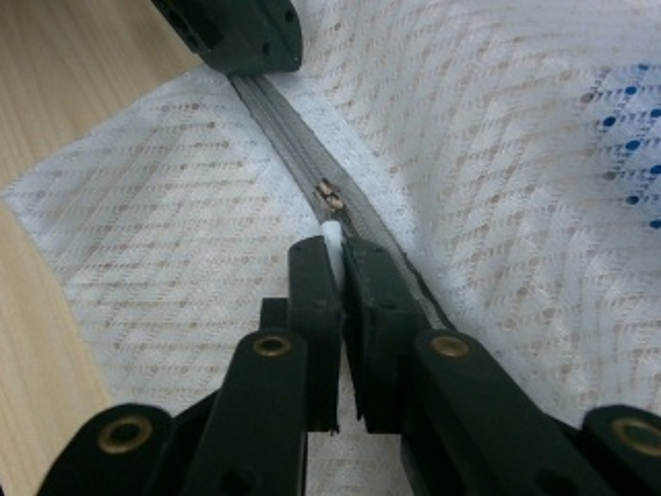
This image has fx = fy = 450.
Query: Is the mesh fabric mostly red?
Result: No, it's mostly white.
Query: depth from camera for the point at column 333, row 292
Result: 7.6 centimetres or so.
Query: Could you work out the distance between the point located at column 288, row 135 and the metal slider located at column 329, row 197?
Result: They're about 2.2 centimetres apart.
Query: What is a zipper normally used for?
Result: Fastening fabric edges together
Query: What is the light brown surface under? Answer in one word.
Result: Fabric
